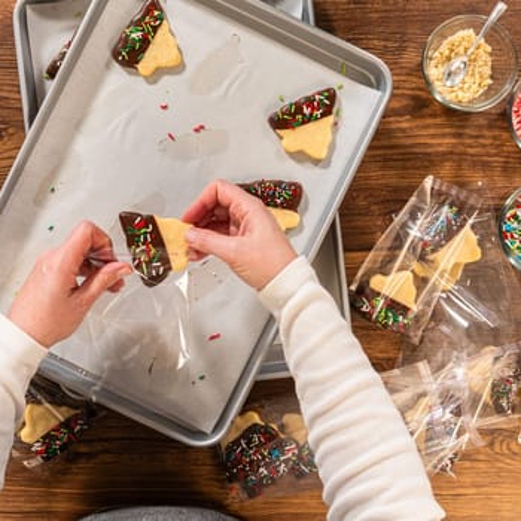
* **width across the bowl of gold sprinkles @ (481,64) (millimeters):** 104
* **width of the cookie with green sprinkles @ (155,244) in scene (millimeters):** 69
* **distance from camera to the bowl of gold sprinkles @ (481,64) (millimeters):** 1007
